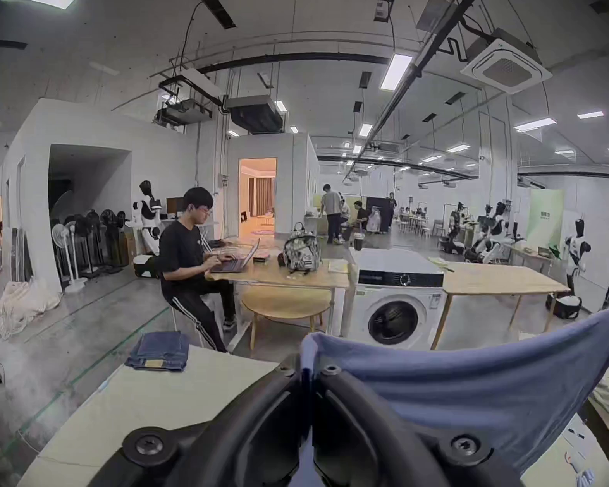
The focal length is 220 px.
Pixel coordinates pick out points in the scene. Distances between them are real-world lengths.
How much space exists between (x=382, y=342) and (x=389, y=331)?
0.092 metres

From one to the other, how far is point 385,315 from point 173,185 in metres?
5.570

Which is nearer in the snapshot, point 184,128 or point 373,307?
point 373,307

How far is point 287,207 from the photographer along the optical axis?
6213 mm

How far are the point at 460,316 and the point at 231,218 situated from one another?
6048 mm

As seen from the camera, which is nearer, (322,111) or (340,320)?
(340,320)

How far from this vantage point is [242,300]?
1.679 metres

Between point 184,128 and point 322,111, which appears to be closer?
point 184,128

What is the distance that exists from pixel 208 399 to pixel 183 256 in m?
1.037

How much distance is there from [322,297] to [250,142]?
5645 mm

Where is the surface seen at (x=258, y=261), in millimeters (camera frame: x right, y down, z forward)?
(-364, 137, 1706)

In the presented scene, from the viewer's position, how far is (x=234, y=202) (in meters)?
6.248

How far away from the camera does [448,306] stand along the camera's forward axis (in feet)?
4.291

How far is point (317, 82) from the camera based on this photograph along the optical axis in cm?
595.1

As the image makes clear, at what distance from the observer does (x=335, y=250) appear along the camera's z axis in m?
5.328

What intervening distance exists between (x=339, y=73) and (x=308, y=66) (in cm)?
100.1

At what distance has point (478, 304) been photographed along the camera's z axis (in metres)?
2.585

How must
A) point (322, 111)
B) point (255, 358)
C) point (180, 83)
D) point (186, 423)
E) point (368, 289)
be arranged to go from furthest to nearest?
point (322, 111)
point (180, 83)
point (255, 358)
point (368, 289)
point (186, 423)

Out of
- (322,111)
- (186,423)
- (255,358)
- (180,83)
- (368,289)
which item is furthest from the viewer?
(322,111)

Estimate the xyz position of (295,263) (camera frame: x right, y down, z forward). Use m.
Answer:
(-0.060, 0.139, 1.508)

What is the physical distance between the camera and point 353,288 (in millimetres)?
1325

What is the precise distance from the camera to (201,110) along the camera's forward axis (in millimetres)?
4481

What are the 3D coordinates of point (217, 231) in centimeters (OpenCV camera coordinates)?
(-240.5, -34.7, 578.3)
